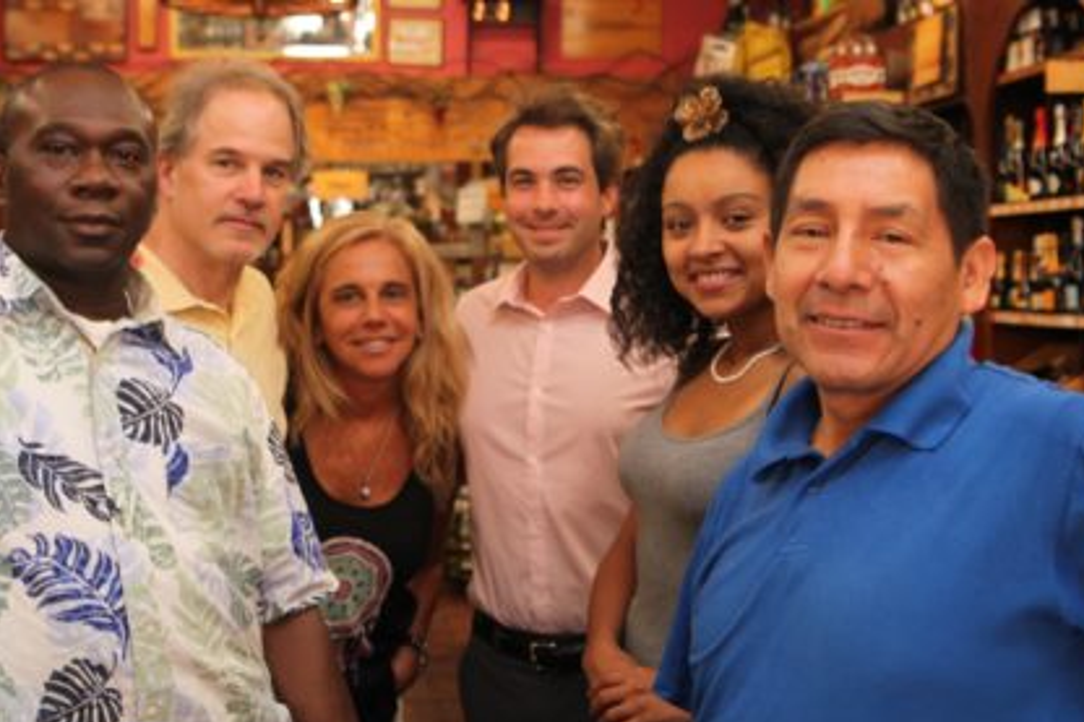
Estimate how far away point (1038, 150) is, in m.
5.43
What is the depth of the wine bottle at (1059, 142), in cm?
530.1
